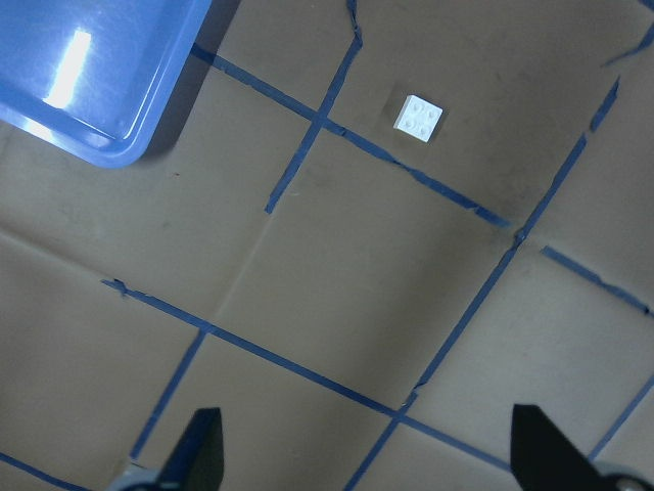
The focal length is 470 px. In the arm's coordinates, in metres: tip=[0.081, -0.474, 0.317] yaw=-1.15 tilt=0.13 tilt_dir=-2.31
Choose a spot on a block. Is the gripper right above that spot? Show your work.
Block: pixel (419, 117)
Spot straight below the gripper: (324, 234)
Error right in the image ≈ 0.088 m
Error up in the image ≈ 0.113 m
Image right, in the arm's axes = (cos(yaw), sin(yaw)) = (cos(-1.15), sin(-1.15)) = (0.408, -0.913)
Image up, in the arm's axes = (-sin(yaw), cos(yaw)) = (0.913, 0.408)
Move = error right · image right + error up · image up = 0.088 · (0.408, -0.913) + 0.113 · (0.913, 0.408) = (0.139, -0.034) m
New position = tip + move = (0.081, -0.474) + (0.139, -0.034) = (0.220, -0.508) m
Distance to move = √(0.139² + (-0.034)²) = 0.143 m
Lined up (within 0.02 m)? 0.143 ≥ 0.02, so no
